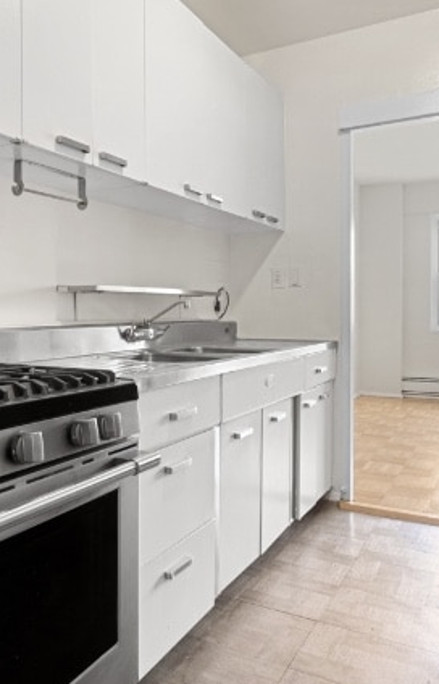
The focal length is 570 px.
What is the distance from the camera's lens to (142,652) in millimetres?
1437

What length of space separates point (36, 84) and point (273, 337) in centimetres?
196

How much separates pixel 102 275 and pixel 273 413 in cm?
85

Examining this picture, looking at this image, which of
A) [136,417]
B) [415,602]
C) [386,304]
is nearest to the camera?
[136,417]

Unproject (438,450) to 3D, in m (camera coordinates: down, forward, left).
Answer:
(0.74, 4.14, -1.51)

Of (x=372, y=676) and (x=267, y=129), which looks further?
(x=267, y=129)

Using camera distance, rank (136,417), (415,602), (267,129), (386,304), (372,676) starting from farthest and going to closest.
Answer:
(386,304), (267,129), (415,602), (372,676), (136,417)

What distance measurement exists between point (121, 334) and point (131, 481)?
104 cm

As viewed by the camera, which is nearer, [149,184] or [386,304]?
[149,184]

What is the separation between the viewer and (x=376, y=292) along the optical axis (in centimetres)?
647

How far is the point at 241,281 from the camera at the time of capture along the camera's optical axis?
3.21m

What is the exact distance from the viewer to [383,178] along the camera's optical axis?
6.10 m

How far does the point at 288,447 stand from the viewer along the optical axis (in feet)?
7.75

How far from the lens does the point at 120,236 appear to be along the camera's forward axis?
7.67 ft

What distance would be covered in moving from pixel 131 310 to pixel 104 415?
136 cm

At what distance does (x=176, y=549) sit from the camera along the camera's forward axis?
156 centimetres

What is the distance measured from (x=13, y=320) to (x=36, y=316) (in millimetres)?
107

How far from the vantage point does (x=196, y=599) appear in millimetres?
1678

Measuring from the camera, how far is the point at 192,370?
1.59 metres

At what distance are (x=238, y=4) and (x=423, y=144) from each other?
280 cm

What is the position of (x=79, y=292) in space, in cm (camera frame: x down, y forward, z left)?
(-19, 207, 52)

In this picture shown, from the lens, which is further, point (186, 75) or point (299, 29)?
point (299, 29)

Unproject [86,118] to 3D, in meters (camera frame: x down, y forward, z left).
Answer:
(-0.64, 1.59, 0.38)
